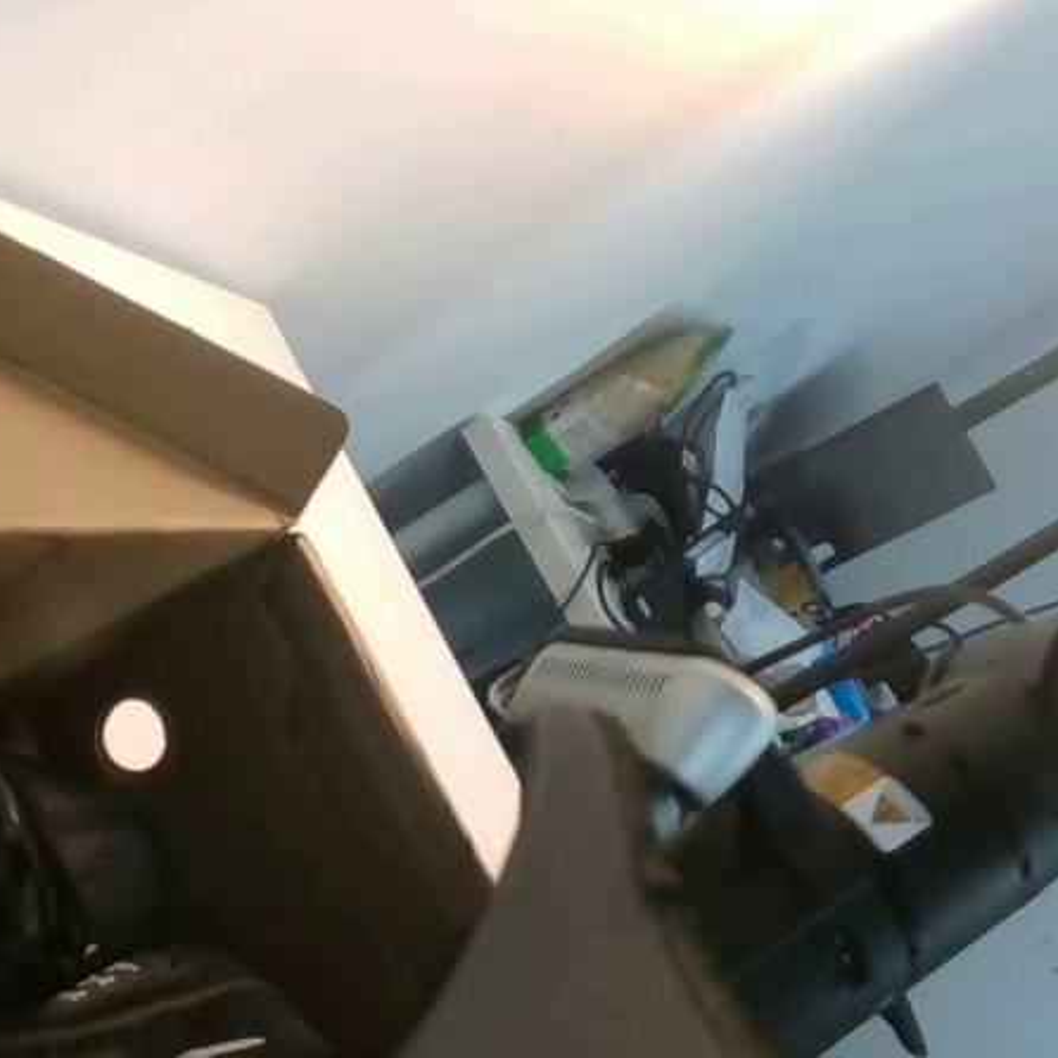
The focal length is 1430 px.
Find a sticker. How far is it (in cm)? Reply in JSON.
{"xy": [871, 798], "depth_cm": 34.3}
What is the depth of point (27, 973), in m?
0.345
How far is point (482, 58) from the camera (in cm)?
86.7
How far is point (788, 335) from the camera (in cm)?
172.5
